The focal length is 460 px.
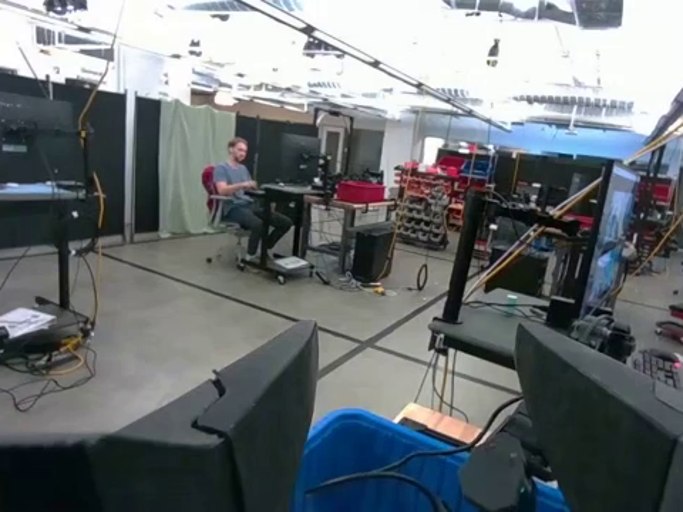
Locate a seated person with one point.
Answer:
(244, 179)

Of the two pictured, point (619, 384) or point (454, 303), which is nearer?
point (619, 384)

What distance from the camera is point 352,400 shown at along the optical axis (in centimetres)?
273.7

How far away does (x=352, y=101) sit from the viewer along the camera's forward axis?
18.598 feet

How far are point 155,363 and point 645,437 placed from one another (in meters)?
3.140

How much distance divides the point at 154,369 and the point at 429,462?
98.30 inches

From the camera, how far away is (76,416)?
233.1 centimetres

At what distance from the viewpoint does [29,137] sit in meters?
2.894

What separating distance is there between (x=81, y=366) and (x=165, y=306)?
1.000 metres

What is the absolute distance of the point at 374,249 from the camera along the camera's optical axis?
4941 mm

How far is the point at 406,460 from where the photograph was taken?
0.699 m

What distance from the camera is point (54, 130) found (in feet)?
9.785

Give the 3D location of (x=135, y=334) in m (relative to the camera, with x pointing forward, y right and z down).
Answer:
(3.246, -1.396, 0.541)

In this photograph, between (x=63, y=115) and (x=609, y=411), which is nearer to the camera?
(x=609, y=411)

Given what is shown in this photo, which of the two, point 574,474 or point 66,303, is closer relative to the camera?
point 574,474

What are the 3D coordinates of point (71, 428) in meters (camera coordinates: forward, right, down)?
(2.230, -1.255, 0.810)

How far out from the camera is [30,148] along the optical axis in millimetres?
2911
